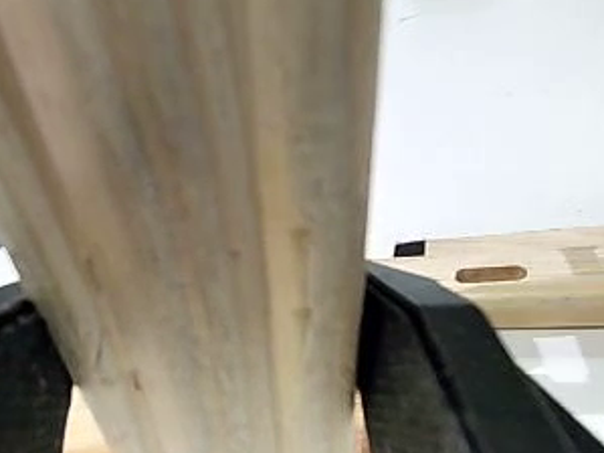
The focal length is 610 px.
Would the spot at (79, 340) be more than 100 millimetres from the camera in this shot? no
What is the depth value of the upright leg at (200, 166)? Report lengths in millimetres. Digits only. 63
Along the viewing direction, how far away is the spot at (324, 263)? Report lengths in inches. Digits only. 2.8
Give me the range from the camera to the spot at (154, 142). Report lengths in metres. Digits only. 0.061
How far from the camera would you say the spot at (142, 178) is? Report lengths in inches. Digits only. 2.5
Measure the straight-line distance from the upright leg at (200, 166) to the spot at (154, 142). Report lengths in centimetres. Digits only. 0.5
